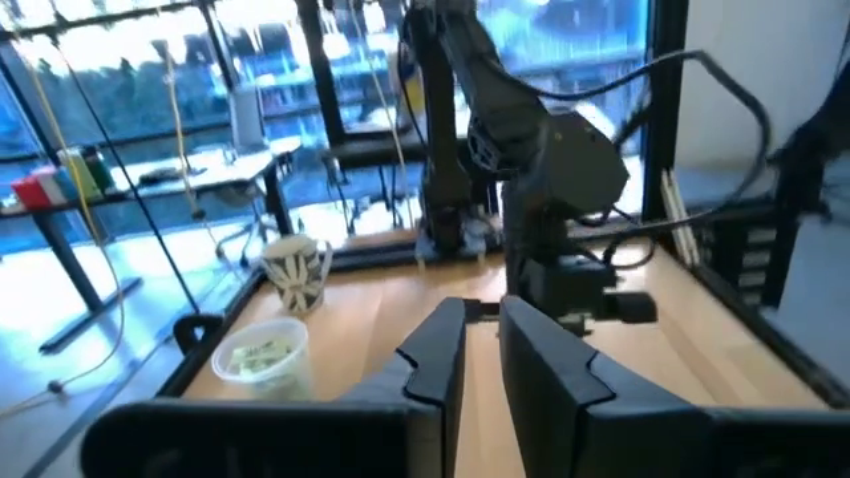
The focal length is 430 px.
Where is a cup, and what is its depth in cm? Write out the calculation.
Location: (296, 267)
Edges: (287, 236), (320, 303)
Apparent size = √((320 − 287)² + (303 − 236)²) = 75 px
Real size ≈ 12.0 cm
Distance from the camera = focal length × real size ÷ apparent size = 430 × 12.0 ÷ 75 = 68.8 cm
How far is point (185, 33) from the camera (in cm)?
300.9
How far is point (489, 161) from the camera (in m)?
0.378
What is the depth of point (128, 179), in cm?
196.5
